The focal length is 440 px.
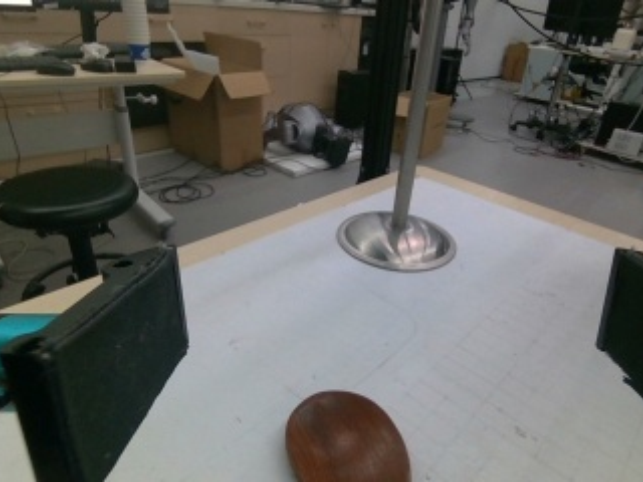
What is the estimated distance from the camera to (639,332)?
0.257 feet

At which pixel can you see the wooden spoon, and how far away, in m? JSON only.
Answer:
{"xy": [348, 438], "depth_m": 0.267}

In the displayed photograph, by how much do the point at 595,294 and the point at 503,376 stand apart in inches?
7.81

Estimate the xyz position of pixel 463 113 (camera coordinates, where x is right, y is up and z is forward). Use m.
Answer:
(1.372, 1.234, 4.122)

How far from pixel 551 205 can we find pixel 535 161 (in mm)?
785

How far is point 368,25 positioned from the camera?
10.860 feet

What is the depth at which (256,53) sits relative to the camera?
2246 mm

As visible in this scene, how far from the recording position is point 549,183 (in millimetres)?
2559

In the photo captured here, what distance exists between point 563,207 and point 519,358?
2.196m

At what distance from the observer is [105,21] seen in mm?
2042

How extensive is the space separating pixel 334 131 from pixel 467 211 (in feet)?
6.744

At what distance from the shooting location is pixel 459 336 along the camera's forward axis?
390mm

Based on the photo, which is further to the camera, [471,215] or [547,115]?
[547,115]

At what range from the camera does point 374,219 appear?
57.6 centimetres

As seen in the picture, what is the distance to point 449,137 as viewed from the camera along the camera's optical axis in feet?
10.941

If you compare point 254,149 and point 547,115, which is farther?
point 547,115

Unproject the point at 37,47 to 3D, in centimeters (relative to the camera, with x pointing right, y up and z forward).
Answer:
(-96.6, 66.1, 152.3)

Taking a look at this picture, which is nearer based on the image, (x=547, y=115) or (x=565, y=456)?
(x=565, y=456)
